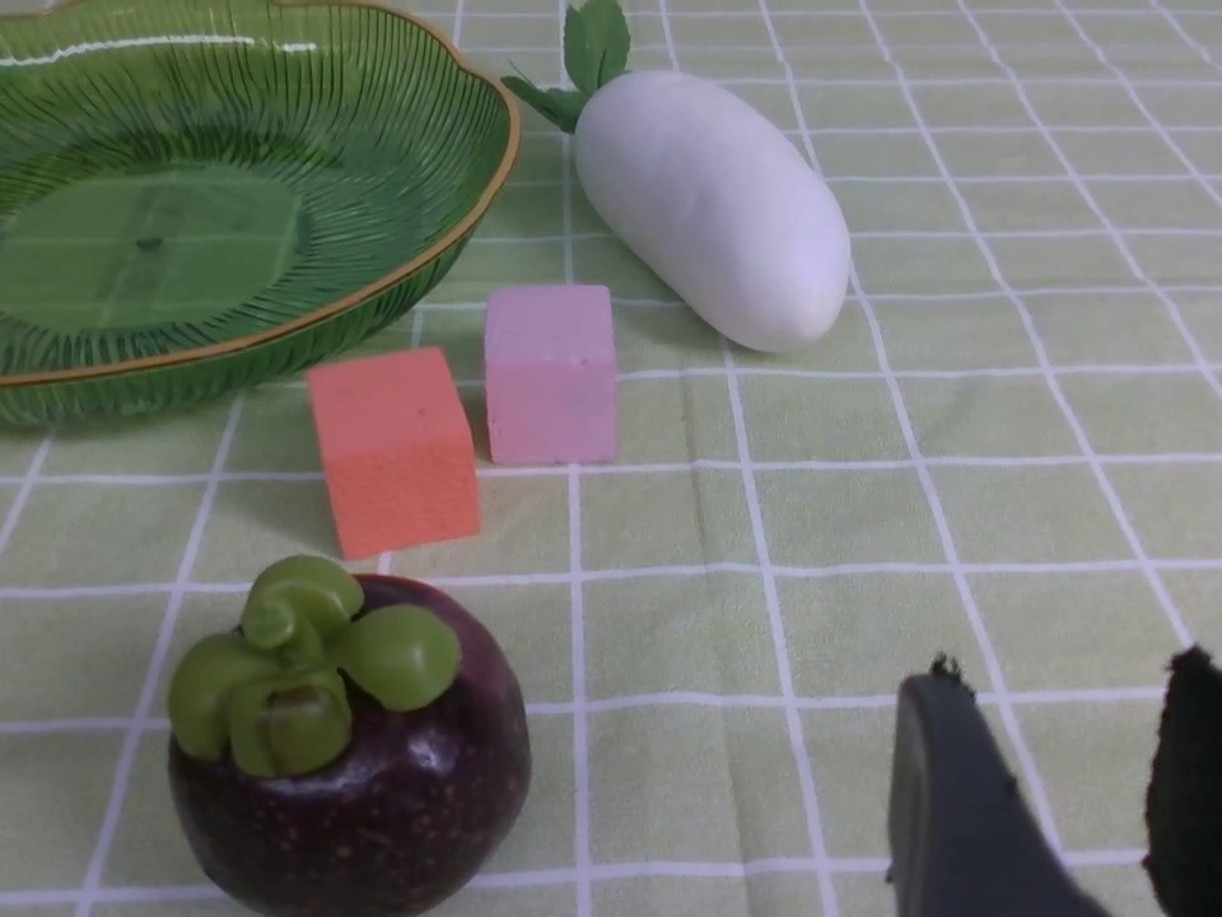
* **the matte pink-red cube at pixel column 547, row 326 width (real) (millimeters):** 33
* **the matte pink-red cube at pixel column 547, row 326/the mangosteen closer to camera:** mangosteen
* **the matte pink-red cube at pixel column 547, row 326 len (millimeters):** 47
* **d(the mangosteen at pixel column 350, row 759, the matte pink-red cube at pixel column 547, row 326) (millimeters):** 142
